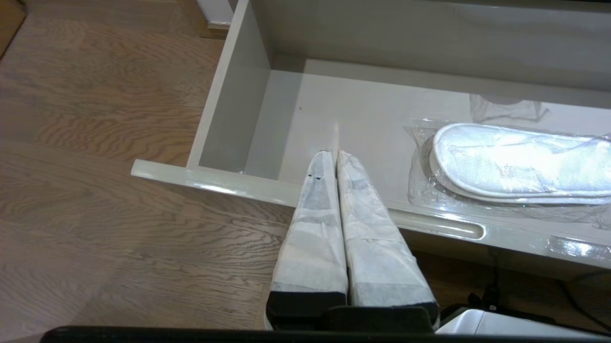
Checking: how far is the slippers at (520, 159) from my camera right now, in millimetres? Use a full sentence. In this image, the depth of the slippers at (520, 159) is roughly 455 millimetres.
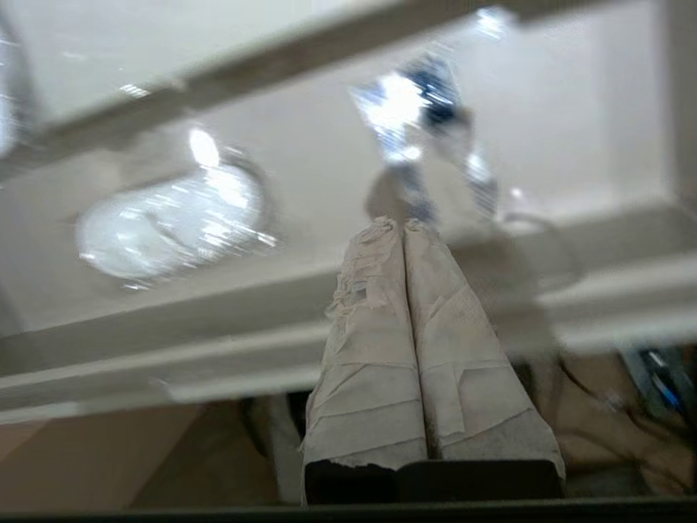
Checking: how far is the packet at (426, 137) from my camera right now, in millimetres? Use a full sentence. In this image, the depth of the packet at (426, 137) is roughly 538 millimetres.
